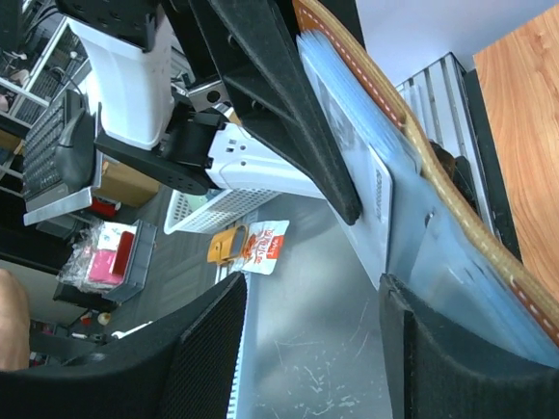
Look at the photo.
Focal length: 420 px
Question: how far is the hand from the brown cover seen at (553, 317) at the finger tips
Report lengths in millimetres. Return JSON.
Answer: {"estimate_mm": 84}

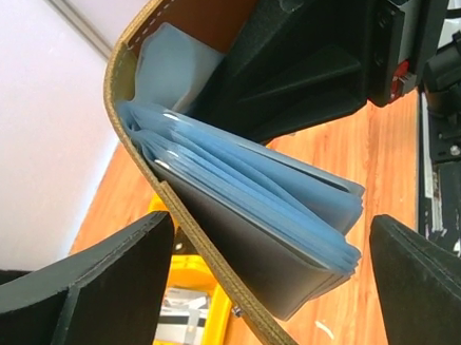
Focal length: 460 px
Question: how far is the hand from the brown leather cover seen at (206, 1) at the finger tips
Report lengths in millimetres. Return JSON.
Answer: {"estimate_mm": 70}

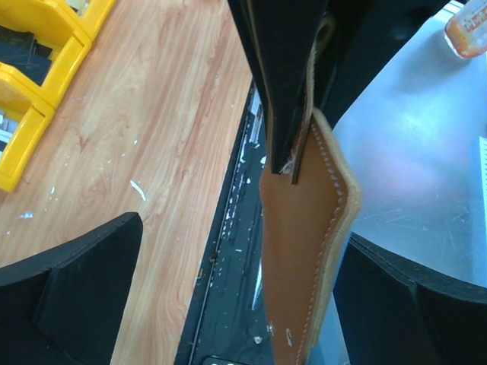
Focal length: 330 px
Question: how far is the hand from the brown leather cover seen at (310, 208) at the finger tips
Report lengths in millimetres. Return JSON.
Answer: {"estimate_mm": 62}

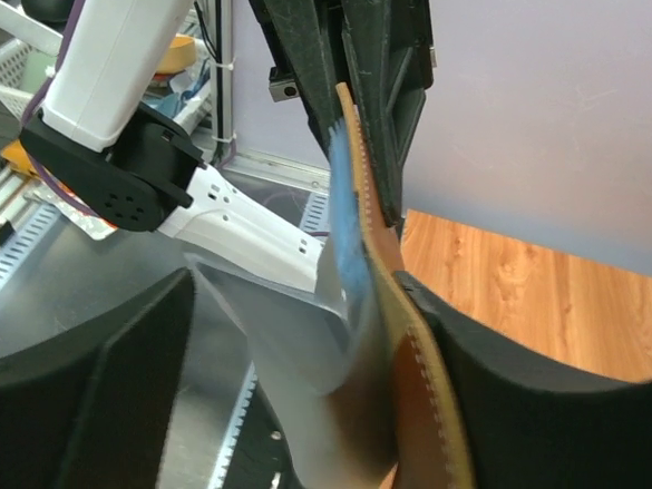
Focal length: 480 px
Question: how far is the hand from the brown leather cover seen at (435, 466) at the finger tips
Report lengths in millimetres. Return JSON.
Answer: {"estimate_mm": 71}

